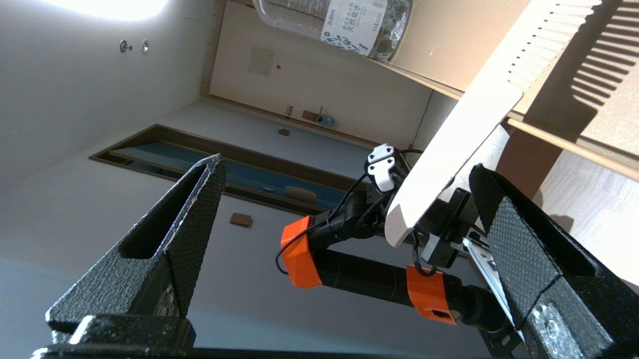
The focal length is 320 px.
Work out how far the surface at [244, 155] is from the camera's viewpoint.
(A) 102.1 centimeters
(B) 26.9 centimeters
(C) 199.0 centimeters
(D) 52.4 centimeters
(C) 199.0 centimeters

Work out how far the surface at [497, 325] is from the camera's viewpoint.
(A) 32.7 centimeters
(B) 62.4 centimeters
(B) 62.4 centimeters

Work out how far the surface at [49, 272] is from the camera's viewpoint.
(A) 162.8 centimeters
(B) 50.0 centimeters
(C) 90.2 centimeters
(C) 90.2 centimeters

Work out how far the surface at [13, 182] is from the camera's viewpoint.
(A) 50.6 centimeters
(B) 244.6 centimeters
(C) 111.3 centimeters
(C) 111.3 centimeters

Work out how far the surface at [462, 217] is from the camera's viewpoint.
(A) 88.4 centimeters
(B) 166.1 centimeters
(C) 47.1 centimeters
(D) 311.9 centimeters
(C) 47.1 centimeters

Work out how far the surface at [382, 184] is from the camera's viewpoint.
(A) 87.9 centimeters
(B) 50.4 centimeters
(B) 50.4 centimeters

